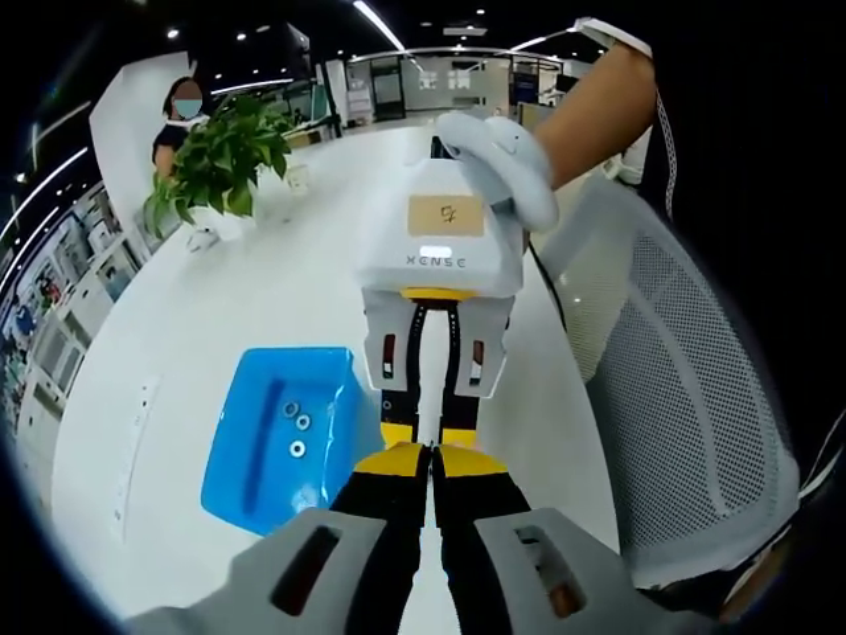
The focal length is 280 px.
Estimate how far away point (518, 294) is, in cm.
33.8
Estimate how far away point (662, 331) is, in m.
0.211
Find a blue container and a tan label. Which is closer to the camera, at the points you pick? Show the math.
Blue container: pixel (257, 486), depth ≈ 18.8 cm
Tan label: pixel (432, 214), depth ≈ 9.1 cm
Compare the depths: 9.1 < 18.8
Closer to the camera: tan label
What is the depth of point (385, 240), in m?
0.093
